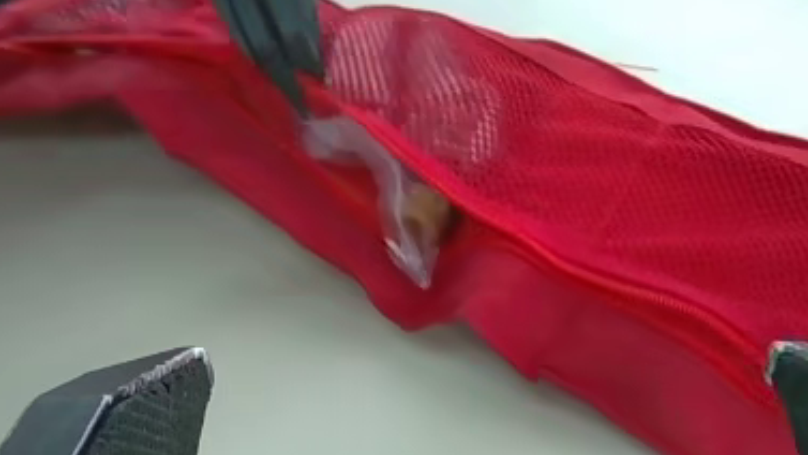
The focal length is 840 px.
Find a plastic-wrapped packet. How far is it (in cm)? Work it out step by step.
Location: (416, 213)
Edges: (331, 117), (438, 253)
Size in pixels = sqrt((438 - 331)**2 + (253 - 117)**2) = 173 px
Actual size ~ 6.7 cm
Depth = focal length * actual size / size in pixels = 840 * 6.7 / 173 = 32.5 cm
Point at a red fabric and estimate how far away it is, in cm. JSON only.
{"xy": [646, 239], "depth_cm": 30.3}
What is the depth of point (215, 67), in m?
0.336
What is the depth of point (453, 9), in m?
0.423
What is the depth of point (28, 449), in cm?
7.0
